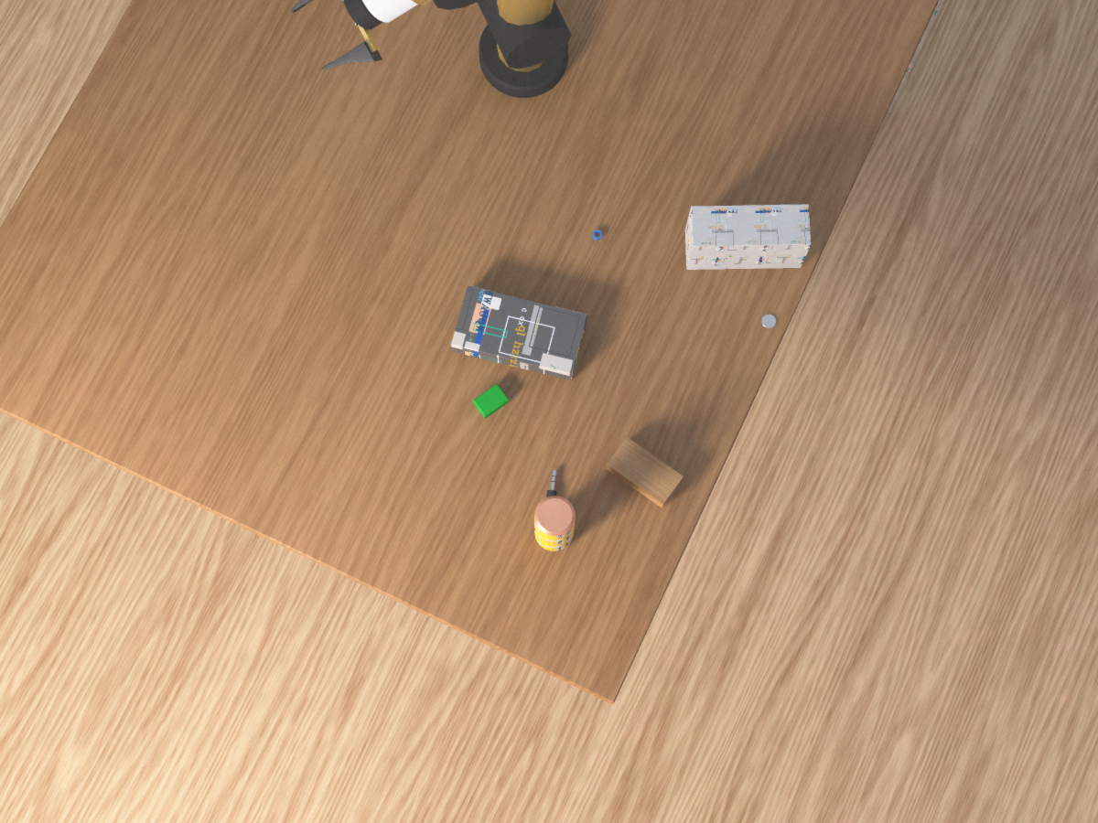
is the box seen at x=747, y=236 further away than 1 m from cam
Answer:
yep
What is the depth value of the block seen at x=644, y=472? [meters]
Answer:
2.44
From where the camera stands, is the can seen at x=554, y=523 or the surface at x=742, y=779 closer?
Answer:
can seen at x=554, y=523
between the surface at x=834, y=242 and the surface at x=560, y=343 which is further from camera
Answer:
surface at x=834, y=242
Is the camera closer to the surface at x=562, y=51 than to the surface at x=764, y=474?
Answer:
yep
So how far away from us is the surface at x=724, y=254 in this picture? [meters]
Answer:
2.47
